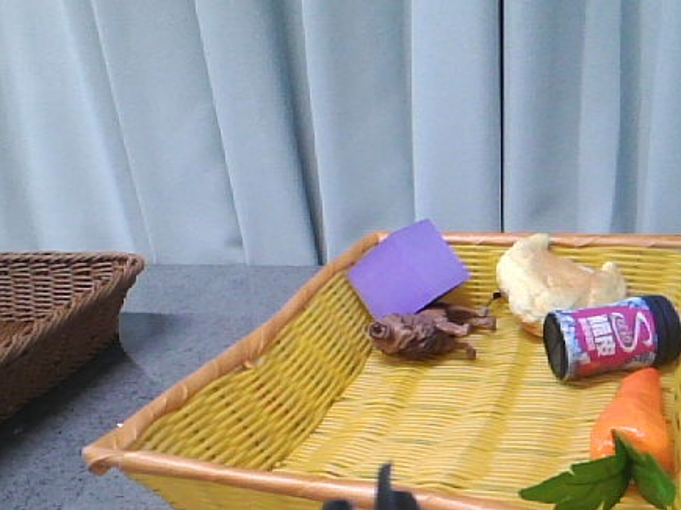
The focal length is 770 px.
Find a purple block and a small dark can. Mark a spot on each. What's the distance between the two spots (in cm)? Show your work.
Purple block: at (412, 268), depth ≈ 58.2 cm
Small dark can: at (634, 332), depth ≈ 50.3 cm
Difference across the image ≈ 14.7 cm
Depth difference = 58.2 - 50.3 = 7.9 cm
Distance = √(difference across the image² + depth difference²) = √(14.7² + 7.9²) = 16.7 cm
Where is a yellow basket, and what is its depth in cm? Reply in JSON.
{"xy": [284, 426], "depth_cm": 47.3}
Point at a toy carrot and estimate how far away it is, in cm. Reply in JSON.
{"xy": [634, 413], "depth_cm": 39.7}
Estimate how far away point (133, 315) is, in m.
0.742
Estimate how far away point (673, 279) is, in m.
0.590
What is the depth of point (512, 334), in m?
0.604
